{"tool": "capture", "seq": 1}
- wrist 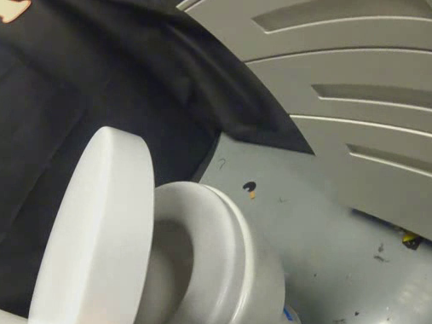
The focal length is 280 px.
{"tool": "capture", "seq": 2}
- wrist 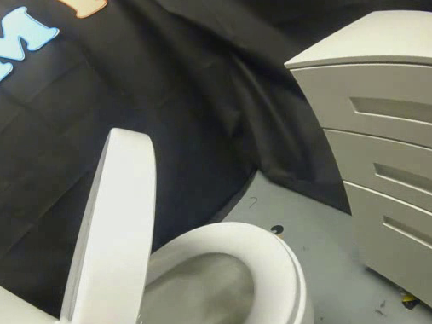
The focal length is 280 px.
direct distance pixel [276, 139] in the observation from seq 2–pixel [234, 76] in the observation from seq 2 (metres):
0.407
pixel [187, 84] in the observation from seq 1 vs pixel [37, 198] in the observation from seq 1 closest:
pixel [37, 198] in the observation from seq 1
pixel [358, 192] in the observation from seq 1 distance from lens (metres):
0.509
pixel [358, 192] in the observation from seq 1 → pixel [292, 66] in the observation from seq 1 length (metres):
0.333
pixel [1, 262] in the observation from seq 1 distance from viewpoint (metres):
0.881
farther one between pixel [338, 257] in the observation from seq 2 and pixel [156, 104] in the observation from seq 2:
pixel [156, 104] in the observation from seq 2
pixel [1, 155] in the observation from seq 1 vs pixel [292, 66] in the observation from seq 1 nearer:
pixel [292, 66] in the observation from seq 1
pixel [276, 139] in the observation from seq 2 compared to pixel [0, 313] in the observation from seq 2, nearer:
pixel [0, 313] in the observation from seq 2
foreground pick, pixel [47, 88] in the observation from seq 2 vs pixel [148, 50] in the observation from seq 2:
pixel [47, 88] in the observation from seq 2
